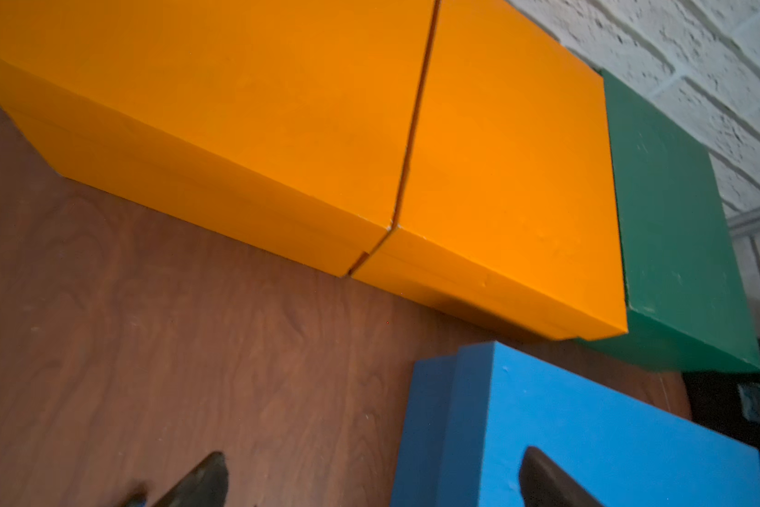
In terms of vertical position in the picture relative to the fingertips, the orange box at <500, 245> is further up.
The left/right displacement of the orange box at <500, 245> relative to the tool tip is 0.098 m right.
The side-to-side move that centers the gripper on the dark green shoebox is 0.342 m right.
